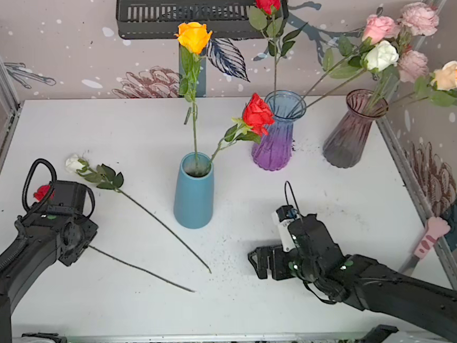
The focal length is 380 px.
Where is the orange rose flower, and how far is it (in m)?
(192, 37), 0.733 m
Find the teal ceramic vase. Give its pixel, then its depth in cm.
(194, 195), 85.3 cm
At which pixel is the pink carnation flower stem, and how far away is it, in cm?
(412, 65), 86.3 cm
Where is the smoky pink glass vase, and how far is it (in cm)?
(345, 142), 101.4 cm
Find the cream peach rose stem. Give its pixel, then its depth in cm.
(445, 85), 68.7 cm
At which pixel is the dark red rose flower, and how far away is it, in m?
(266, 15), 0.868 m
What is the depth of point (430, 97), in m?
0.741
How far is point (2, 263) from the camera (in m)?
0.517
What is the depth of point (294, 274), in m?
0.768
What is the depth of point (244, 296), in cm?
85.7
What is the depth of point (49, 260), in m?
0.604
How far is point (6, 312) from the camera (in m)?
0.444
